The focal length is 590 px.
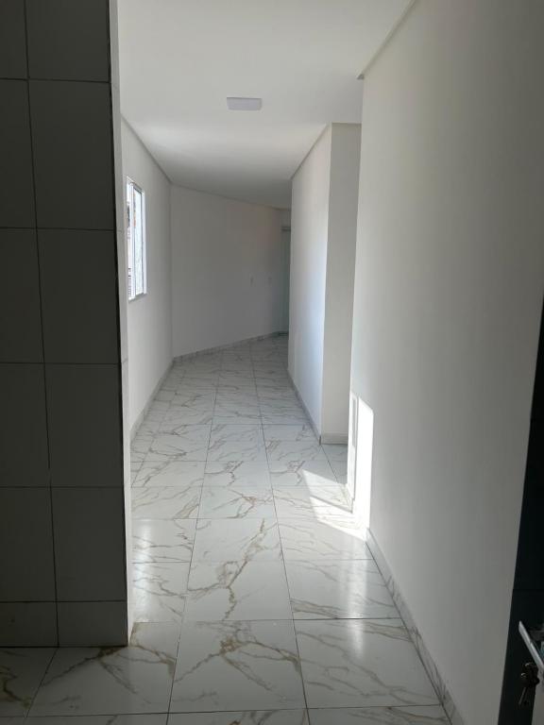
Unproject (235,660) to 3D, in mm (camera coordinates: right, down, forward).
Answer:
(-133, 1089, 2170)

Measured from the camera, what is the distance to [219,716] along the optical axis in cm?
191

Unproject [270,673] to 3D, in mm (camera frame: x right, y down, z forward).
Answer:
(-5, 1106, 2109)

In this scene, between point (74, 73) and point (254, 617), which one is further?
point (254, 617)

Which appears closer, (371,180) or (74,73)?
(74,73)

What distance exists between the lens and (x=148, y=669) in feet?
6.91

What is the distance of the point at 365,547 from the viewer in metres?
3.07

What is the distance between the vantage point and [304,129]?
4578mm

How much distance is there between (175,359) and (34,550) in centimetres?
604

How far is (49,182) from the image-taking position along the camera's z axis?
6.48 ft

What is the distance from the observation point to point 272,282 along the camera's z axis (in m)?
11.0

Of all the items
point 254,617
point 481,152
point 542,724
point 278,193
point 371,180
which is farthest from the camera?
point 278,193

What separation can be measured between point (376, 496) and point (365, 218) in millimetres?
1484

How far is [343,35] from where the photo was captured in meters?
2.77

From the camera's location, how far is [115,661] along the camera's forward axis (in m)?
2.15

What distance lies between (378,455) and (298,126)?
8.98 feet

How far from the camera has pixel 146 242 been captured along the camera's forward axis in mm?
5742

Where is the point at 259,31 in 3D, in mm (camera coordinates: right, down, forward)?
(-59, -1529, 2742)

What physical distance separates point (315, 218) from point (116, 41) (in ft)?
10.5

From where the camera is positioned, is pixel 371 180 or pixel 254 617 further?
pixel 371 180

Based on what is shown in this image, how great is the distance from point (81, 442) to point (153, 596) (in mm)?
875

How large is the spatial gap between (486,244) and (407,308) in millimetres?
798

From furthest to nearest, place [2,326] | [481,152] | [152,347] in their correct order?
[152,347], [2,326], [481,152]
